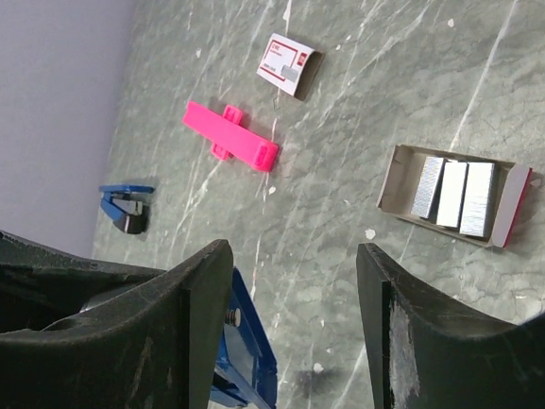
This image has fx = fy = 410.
Query: Could you check which is nearer to the camera, the spot at pixel (417, 169) or the spot at pixel (53, 41)? Return JSON.
Result: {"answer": "spot at pixel (417, 169)"}
Query: How far away does the spot at pixel (490, 256) sit from the point where this was shot, in centimetres? Return JSON.
Result: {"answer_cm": 18.7}
Query: please estimate depth for the spot at pixel (50, 75)
Use centimetres. Return JSON.
Result: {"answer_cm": 73.5}
Query: If you measured from the camera, would the spot at pixel (357, 233) or the spot at pixel (195, 281) be closer? Return JSON.
Result: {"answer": "spot at pixel (195, 281)"}
Query: What is the depth value of the spot at pixel (263, 294), in centimetres? Return JSON.
Result: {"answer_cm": 32.6}
